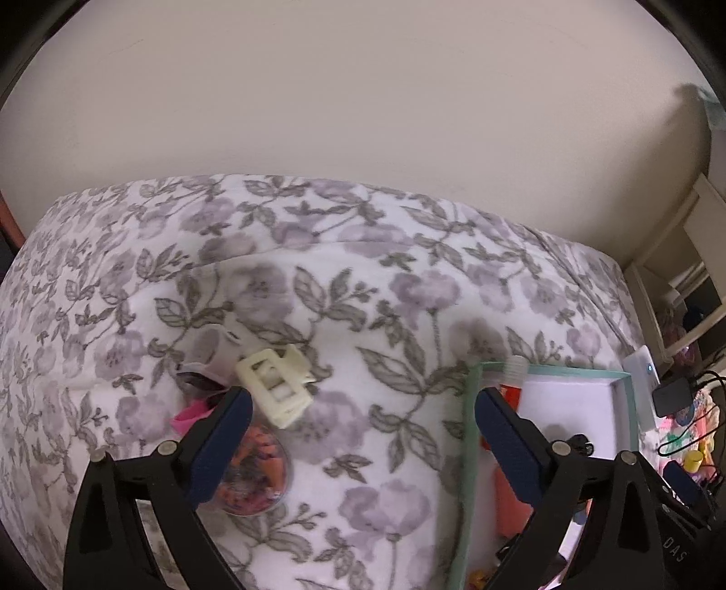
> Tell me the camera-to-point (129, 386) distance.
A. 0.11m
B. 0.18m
B.
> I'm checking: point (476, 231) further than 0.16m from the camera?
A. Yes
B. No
A.
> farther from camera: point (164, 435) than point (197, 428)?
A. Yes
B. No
A.
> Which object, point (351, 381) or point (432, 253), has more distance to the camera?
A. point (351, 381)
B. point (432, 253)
B.
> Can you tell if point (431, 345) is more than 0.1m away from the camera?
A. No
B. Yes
B.
